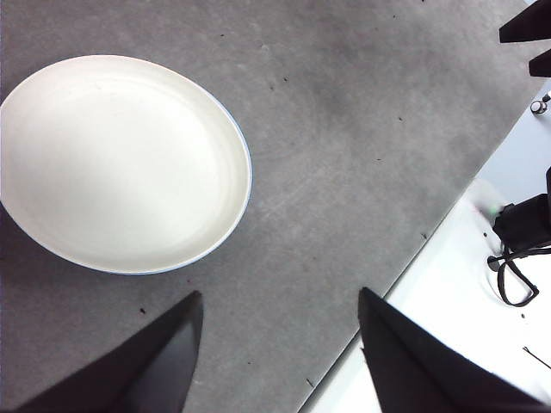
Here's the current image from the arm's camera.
1. Does the white plate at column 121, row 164 lie closer than 60 cm to the tips of the claw?
Yes.
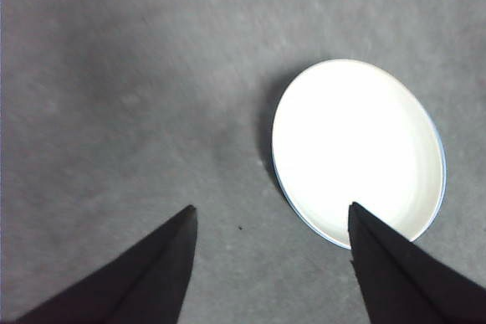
2. Does the white plate at column 356, row 148 lie closer than 49 cm to the tips of the claw?
Yes.
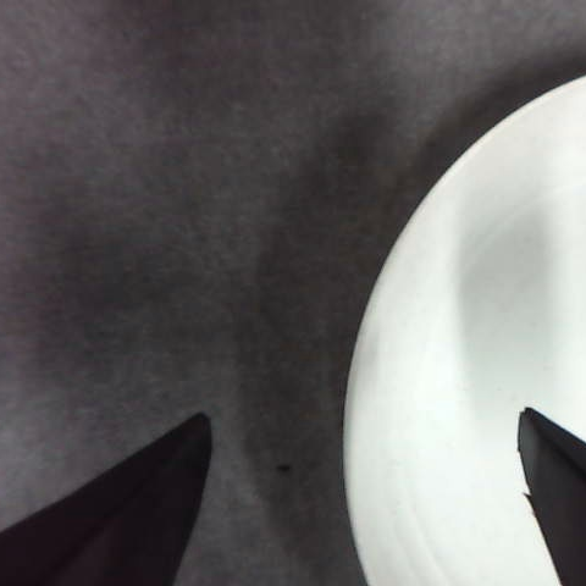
3. Does the white plate at column 578, row 318 lie closer than 4 cm to the tips of the claw?
No.
